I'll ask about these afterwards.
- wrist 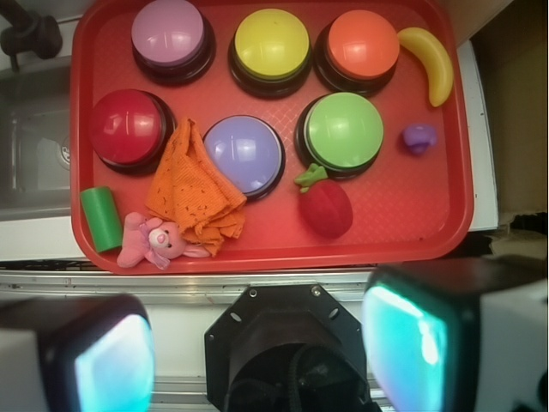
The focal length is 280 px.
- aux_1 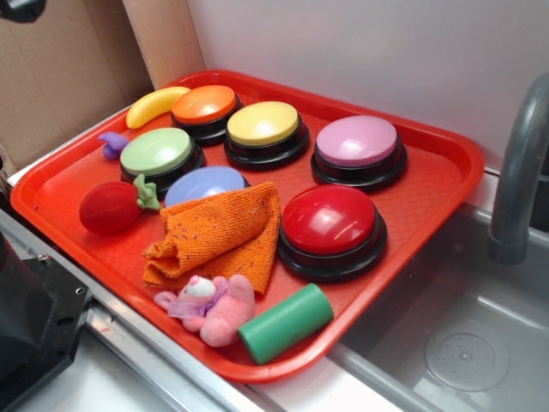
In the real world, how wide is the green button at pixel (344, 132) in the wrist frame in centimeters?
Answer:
Approximately 8 centimeters
